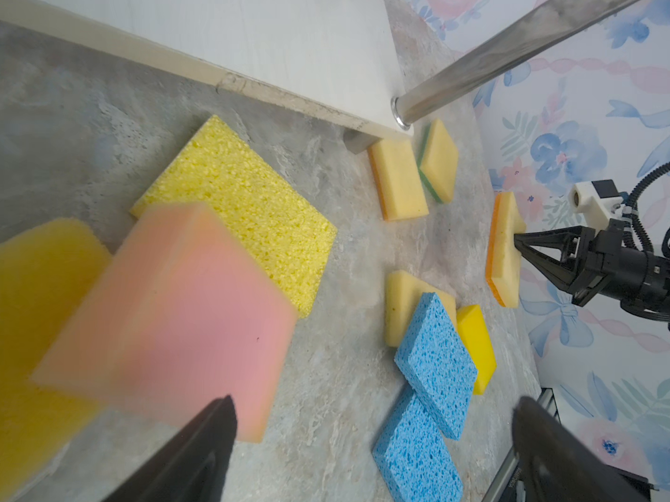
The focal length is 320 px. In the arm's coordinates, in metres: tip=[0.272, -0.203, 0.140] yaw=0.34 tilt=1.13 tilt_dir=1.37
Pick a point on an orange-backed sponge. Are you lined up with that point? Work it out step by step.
Orange-backed sponge: pixel (5, 299)
Where the gripper would land if lowered vertically: (191, 404)
Error right in the image ≈ -0.082 m
Error up in the image ≈ 0.035 m
Image right, in the arm's axes = (cos(yaw), sin(yaw)) = (cos(0.34), sin(0.34)) = (0.943, 0.333)
Image up, in the arm's axes = (-sin(yaw), cos(yaw)) = (-0.333, 0.943)
Move = error right * image right + error up * image up = -0.082 * (0.943, 0.333) + 0.035 * (-0.333, 0.943) = (-0.089, 0.006) m
Target = tip + move = (0.272, -0.203) + (-0.089, 0.006) = (0.183, -0.197) m
Length of the move = sqrt((-0.089)^2 + 0.006^2) = 0.089 m
Lined up (within 0.02 m)? 0.089 >= 0.02, so no
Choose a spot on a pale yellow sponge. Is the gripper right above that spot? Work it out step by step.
Pale yellow sponge: pixel (219, 173)
Where the gripper would land if lowered vertically: (191, 404)
Error right in the image ≈ -0.017 m (measured in the arm's xy plane; from this camera angle, the point appears right of the landing spot)
Error up in the image ≈ 0.122 m
Image right, in the arm's axes = (cos(yaw), sin(yaw)) = (cos(0.34), sin(0.34)) = (0.943, 0.333)
Image up, in the arm's axes = (-sin(yaw), cos(yaw)) = (-0.333, 0.943)
Move = error right * image right + error up * image up = -0.017 * (0.943, 0.333) + 0.122 * (-0.333, 0.943) = (-0.057, 0.109) m
Target = tip + move = (0.272, -0.203) + (-0.057, 0.109) = (0.215, -0.094) m
Length of the move = sqrt((-0.057)^2 + 0.109^2) = 0.123 m
Lined up (within 0.02 m)? 0.123 >= 0.02, so no
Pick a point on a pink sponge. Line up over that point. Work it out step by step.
Pink sponge: pixel (175, 336)
Where the gripper would land if lowered vertically: (191, 404)
Error right in the image ≈ -0.036 m
Error up in the image ≈ 0.023 m
Image right, in the arm's axes = (cos(yaw), sin(yaw)) = (cos(0.34), sin(0.34)) = (0.943, 0.333)
Image up, in the arm's axes = (-sin(yaw), cos(yaw)) = (-0.333, 0.943)
Move = error right * image right + error up * image up = -0.036 * (0.943, 0.333) + 0.023 * (-0.333, 0.943) = (-0.042, 0.010) m
Target = tip + move = (0.272, -0.203) + (-0.042, 0.010) = (0.230, -0.193) m
Length of the move = sqrt((-0.042)^2 + 0.010^2) = 0.043 m
Lined up already (within 0.02 m)? 0.043 >= 0.02, so no
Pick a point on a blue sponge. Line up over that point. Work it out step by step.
Blue sponge: pixel (410, 452)
Where the gripper would land if lowered vertically: (191, 404)
Error right in the image ≈ 0.186 m
Error up in the image ≈ -0.043 m
Image right, in the arm's axes = (cos(yaw), sin(yaw)) = (cos(0.34), sin(0.34)) = (0.943, 0.333)
Image up, in the arm's axes = (-sin(yaw), cos(yaw)) = (-0.333, 0.943)
Move = error right * image right + error up * image up = 0.186 * (0.943, 0.333) + (-0.043) * (-0.333, 0.943) = (0.190, 0.021) m
Target = tip + move = (0.272, -0.203) + (0.190, 0.021) = (0.462, -0.182) m
Length of the move = sqrt(0.190^2 + 0.021^2) = 0.191 m
Lined up already (within 0.02 m)? 0.191 >= 0.02, so no
